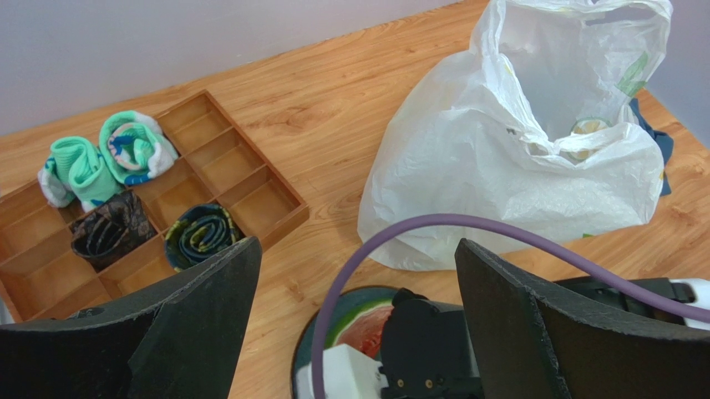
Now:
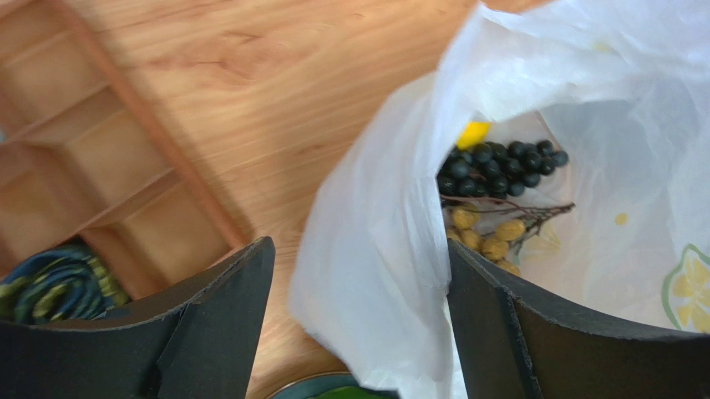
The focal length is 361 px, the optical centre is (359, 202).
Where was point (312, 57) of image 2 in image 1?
[338, 116]
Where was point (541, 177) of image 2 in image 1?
hidden
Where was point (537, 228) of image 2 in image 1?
hidden
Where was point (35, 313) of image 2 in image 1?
[190, 242]
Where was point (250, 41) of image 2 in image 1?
[302, 111]
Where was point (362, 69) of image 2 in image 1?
[367, 119]
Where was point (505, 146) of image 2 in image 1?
hidden
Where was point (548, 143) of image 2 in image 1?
hidden
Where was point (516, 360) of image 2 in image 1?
on the gripper
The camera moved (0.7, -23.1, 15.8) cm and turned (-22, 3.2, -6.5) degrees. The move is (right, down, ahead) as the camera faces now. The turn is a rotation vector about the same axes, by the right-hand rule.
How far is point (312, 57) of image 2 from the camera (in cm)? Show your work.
Same point in image 1: (338, 116)
Lens distortion: small
Without the rotation = (338, 116) rotated by (22, -3.2, 6.5) degrees = (332, -59)
Shift in y = -59 - 57 = -116 px
Pixels from centre = -59 - 202 = -261 px
Depth = (focal length * move down - pixels from centre * move ahead) / shift = (361 * (-23.1) - (-261) * 15.8) / (-116) = (-8339.1 - (-4123.8)) / (-116) = -4215.3 / (-116) = 36.3 cm
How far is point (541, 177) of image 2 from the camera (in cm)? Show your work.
Same point in image 1: hidden, so can't triangulate
Depth by eye ≈ 37.8 cm
